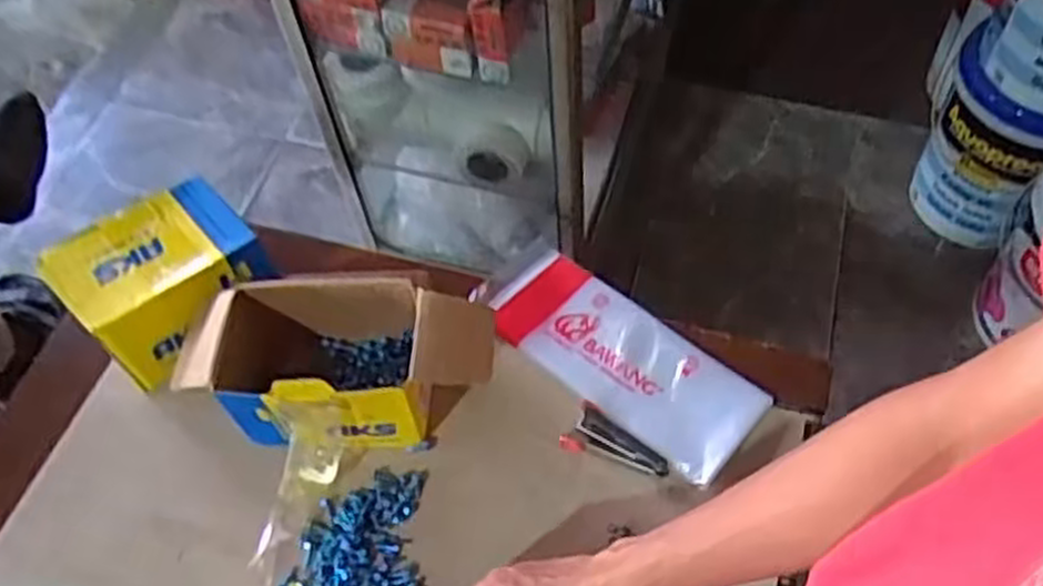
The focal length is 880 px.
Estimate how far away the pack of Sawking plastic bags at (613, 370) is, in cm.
79.2
